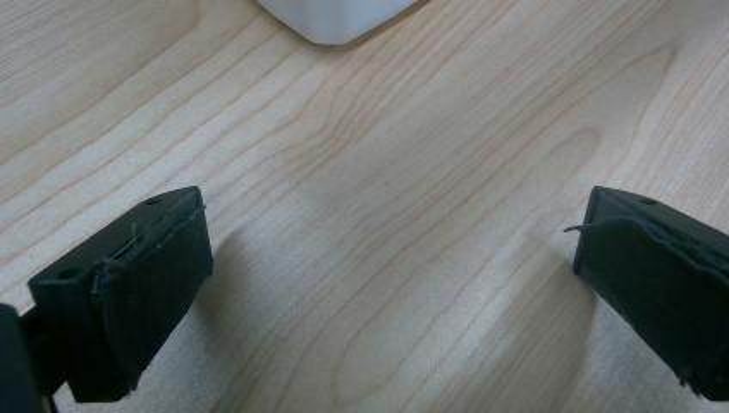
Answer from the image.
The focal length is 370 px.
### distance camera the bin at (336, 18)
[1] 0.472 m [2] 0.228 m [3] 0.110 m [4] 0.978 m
3

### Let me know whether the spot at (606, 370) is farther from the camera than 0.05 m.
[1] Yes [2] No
1

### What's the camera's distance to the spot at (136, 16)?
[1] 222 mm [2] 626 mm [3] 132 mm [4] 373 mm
3

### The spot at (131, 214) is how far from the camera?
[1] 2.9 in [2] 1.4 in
1

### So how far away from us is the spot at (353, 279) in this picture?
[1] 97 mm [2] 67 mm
1

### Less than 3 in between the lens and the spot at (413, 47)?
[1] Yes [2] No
2

